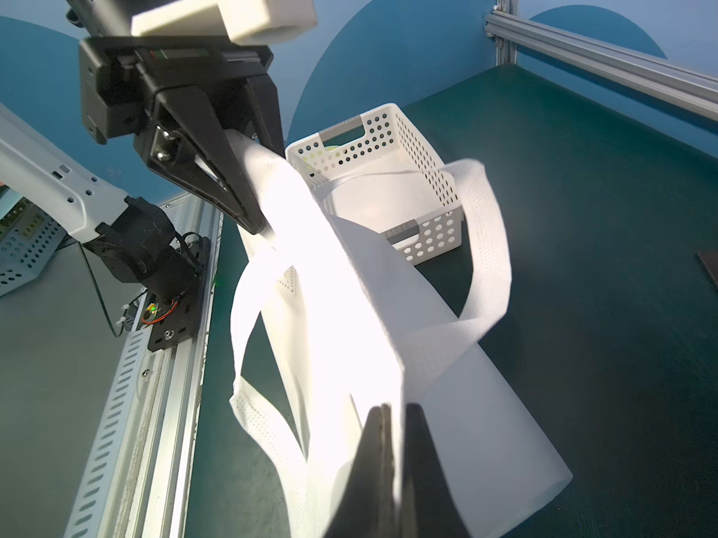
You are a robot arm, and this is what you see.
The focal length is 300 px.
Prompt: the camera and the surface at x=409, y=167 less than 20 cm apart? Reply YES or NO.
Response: NO.

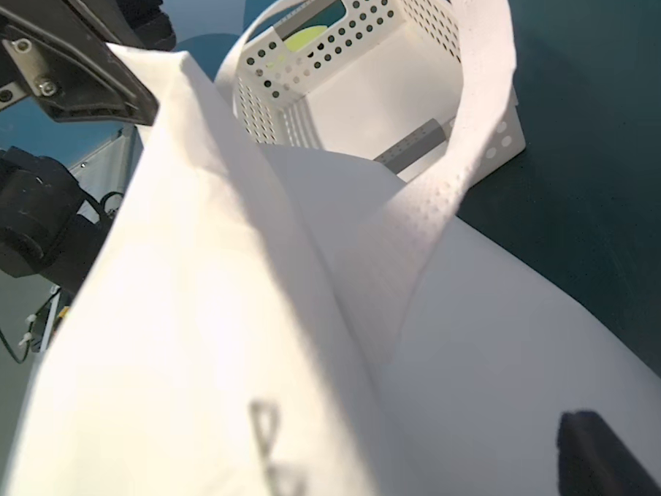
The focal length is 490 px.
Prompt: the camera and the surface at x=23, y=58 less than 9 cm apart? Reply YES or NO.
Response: NO.

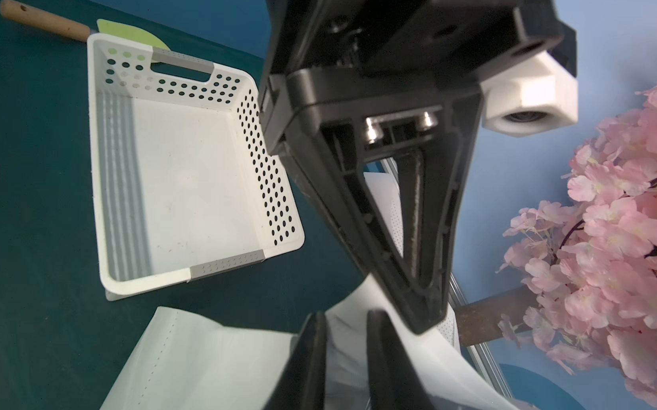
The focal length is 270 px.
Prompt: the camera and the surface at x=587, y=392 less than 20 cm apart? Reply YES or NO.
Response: NO.

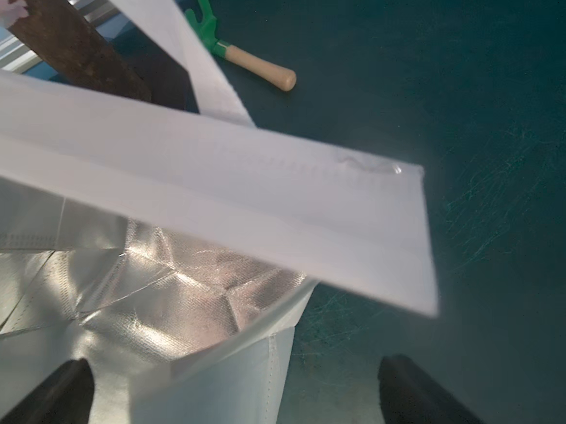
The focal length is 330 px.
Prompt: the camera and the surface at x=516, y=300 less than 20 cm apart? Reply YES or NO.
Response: NO.

